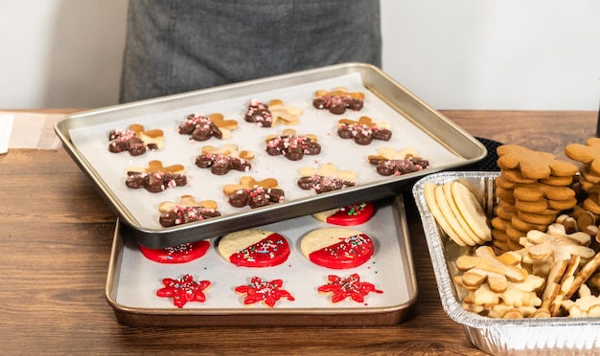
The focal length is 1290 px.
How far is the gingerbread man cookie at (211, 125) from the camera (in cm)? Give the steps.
Opposite edges: (178, 127), (237, 126)
Actual span ≈ 7.6 cm
Apparent span = √((237 − 178)² + (127 − 126)²) = 59 px
Distance = focal length × actual span / apparent span = 1290 × 7.6 / 59 = 166.2 cm
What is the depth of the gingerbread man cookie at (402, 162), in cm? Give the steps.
Opposite edges: (368, 161), (428, 161)
Actual span ≈ 7.3 cm
Apparent span = 428 − 368 = 60 px
Distance = focal length × actual span / apparent span = 1290 × 7.3 / 60 = 156.9 cm
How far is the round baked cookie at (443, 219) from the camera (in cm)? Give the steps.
Opposite edges: (426, 183), (464, 246)
Actual span ≈ 7.8 cm
Apparent span = √((464 − 426)² + (246 − 183)²) = 74 px
Distance = focal length × actual span / apparent span = 1290 × 7.8 / 74 = 136.0 cm
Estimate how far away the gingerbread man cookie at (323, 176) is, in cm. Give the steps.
Opposite edges: (297, 184), (356, 172)
Actual span ≈ 7.1 cm
Apparent span = √((356 − 297)² + (184 − 172)²) = 60 px
Distance = focal length × actual span / apparent span = 1290 × 7.1 / 60 = 152.7 cm
